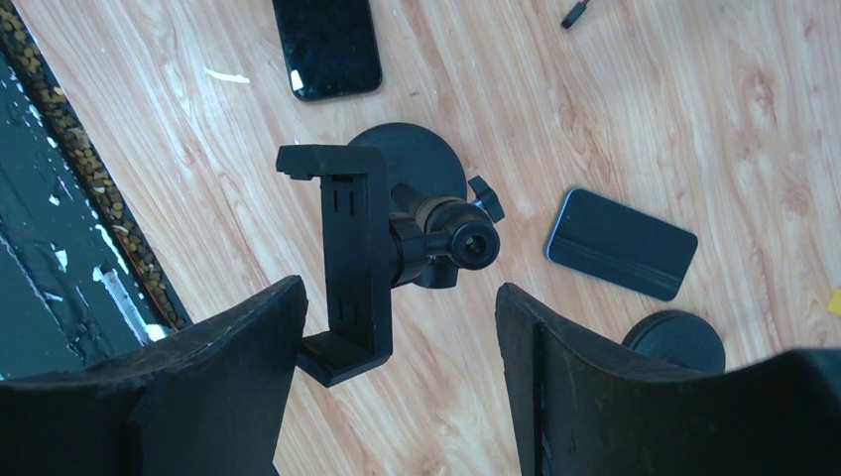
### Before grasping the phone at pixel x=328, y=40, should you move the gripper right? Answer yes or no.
No

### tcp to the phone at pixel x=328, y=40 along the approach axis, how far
0.240m

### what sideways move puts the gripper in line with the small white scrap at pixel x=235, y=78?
0.134m to the left

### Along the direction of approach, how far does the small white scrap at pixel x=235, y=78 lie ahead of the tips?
0.218m

